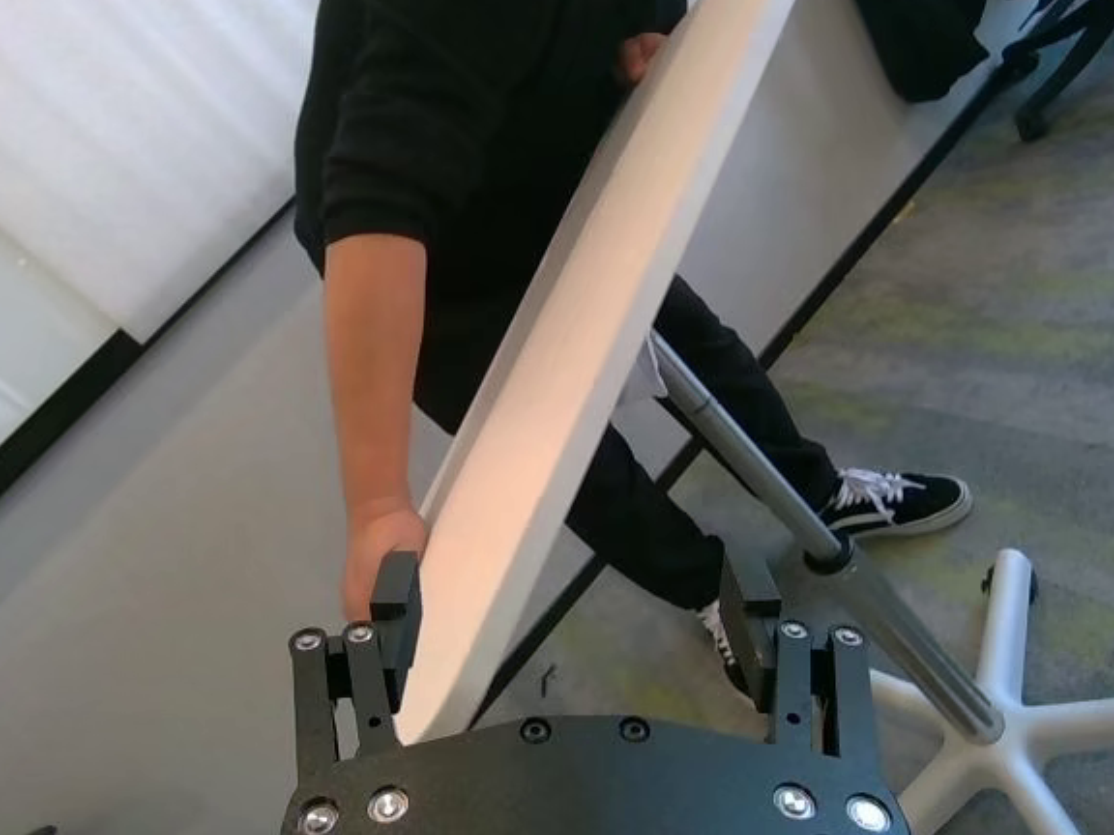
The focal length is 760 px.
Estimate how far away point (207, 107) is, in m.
1.250
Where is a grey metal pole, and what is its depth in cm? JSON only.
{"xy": [855, 584], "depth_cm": 65.0}
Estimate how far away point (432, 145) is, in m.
0.596
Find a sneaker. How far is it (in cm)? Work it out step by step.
Pixel: (873, 503)
Endpoints: (896, 474), (896, 536)
Apparent size = 536 − 474 = 62 px
Actual size ≈ 9.9 cm
Distance = focal length × actual size / apparent size = 760 × 9.9 / 62 = 121.4 cm
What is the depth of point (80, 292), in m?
1.229
